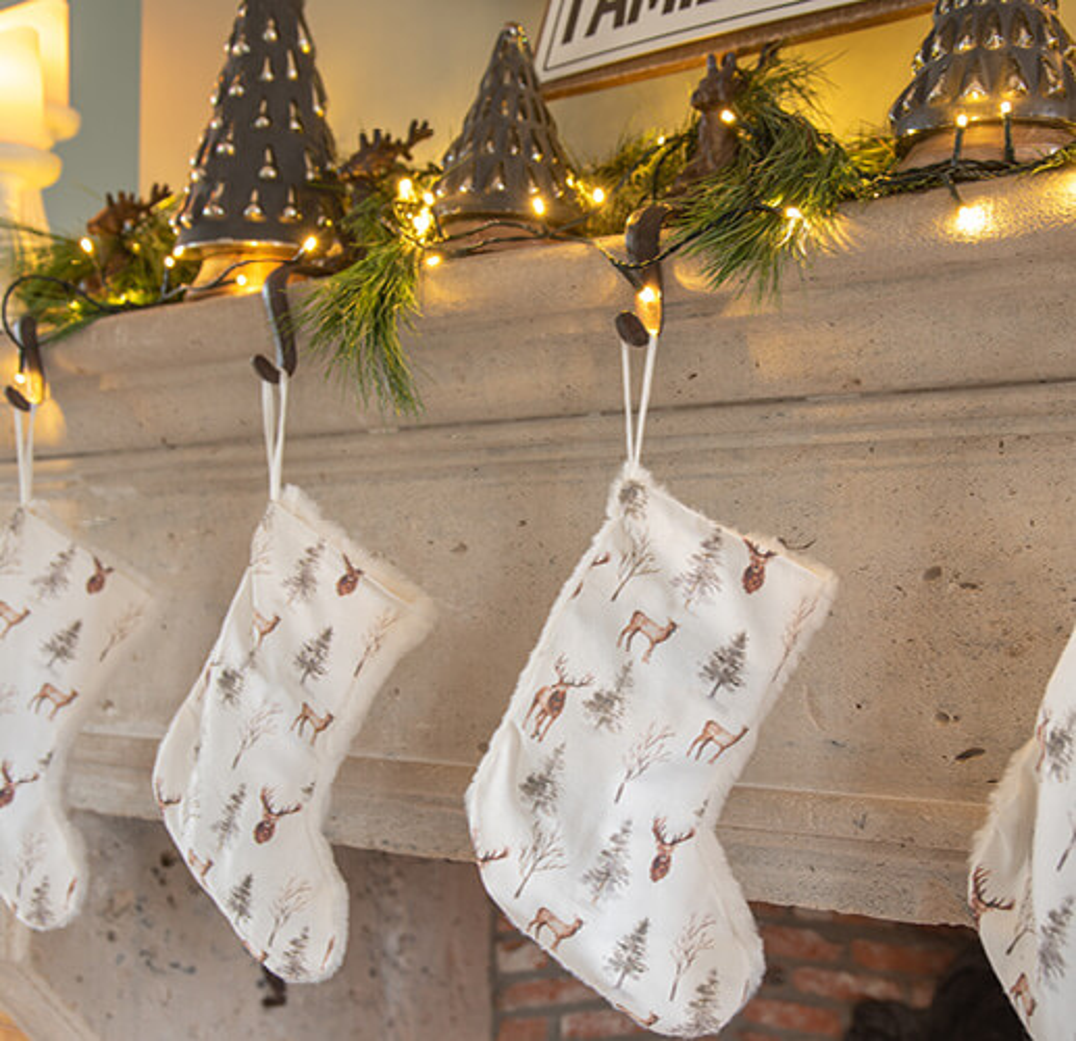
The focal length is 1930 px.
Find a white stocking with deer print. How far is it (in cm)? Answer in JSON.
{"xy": [284, 727], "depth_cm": 176.4}
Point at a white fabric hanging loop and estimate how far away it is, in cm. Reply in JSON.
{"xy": [644, 398], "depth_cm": 163.3}
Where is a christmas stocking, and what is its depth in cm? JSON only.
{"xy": [642, 756], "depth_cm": 158.6}
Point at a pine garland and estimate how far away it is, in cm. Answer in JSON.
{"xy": [371, 309], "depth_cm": 169.9}
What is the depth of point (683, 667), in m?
1.590
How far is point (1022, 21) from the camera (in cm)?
156.7
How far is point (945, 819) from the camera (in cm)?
158.2
